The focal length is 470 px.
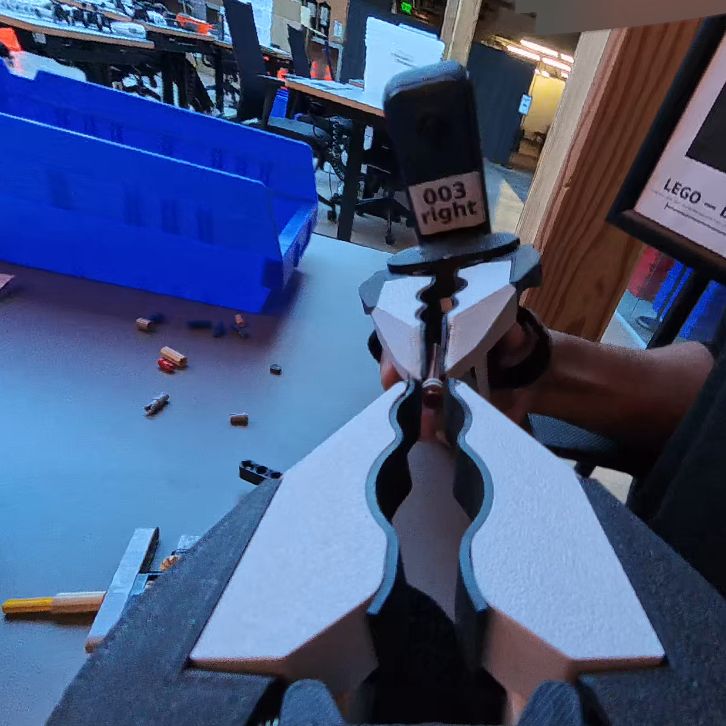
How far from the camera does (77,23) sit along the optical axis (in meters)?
2.892

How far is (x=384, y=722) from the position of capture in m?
0.146

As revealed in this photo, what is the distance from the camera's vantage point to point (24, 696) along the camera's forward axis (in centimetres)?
15.4

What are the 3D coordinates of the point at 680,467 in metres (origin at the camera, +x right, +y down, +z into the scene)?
(0.194, 0.063, 0.256)

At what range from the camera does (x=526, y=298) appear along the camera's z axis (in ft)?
2.546

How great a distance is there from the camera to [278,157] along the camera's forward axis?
0.544 metres

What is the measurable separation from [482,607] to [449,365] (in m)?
0.102

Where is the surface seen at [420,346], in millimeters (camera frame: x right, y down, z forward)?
(22, -5, 173)

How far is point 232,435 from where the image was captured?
11.07 inches

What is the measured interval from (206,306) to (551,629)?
390 millimetres

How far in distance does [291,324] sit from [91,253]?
147 millimetres

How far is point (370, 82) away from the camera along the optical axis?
3.802 meters

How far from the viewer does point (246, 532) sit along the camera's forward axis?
84mm

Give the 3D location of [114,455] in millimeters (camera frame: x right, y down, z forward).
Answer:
(-120, 49, 253)

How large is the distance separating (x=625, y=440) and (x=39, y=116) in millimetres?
624

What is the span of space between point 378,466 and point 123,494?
0.180m

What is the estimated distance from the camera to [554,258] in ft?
2.449

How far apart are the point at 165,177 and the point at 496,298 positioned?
26.5cm
